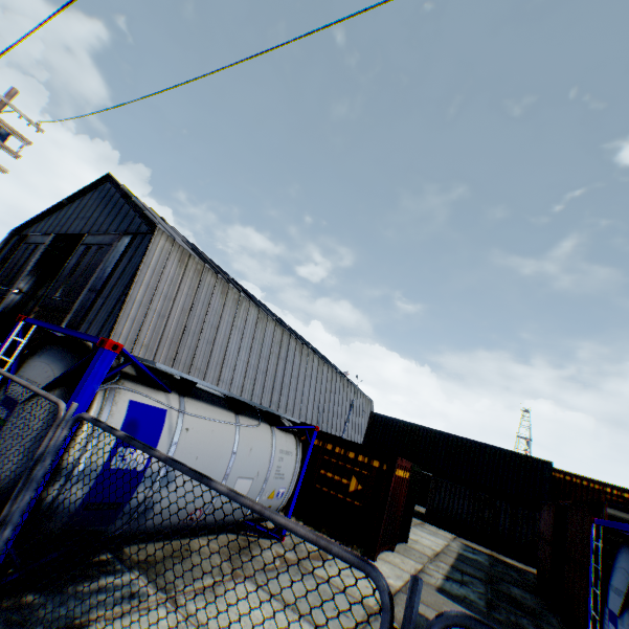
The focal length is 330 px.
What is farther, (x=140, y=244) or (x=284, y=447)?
(x=140, y=244)

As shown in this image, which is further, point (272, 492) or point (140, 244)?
point (140, 244)

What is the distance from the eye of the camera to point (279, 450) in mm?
8605

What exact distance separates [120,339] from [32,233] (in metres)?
21.0

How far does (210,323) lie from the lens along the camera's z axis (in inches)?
972

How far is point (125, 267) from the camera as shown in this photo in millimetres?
21305

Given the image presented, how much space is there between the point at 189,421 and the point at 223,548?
326cm

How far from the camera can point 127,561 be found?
5.50m

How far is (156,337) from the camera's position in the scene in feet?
67.1

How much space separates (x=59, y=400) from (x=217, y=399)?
139 inches

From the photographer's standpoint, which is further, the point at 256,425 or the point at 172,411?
the point at 256,425

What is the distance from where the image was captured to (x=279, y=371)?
32.5 meters

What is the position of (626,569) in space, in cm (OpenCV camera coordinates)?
(450, 368, 478)

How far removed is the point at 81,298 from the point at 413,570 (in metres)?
22.9

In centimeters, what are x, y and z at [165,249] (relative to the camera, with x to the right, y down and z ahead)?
(-949, -416, 2163)

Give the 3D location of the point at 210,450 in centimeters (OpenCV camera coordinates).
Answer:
(-197, 261, 650)

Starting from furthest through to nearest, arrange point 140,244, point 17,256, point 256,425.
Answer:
point 17,256 > point 140,244 > point 256,425

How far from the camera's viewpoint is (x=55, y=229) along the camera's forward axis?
29341 millimetres

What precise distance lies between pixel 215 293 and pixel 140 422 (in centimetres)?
2093

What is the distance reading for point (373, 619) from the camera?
253 inches

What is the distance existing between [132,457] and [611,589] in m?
7.46

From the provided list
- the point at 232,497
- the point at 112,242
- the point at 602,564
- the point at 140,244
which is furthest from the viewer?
the point at 112,242

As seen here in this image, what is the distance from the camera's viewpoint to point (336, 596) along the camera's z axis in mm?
6859
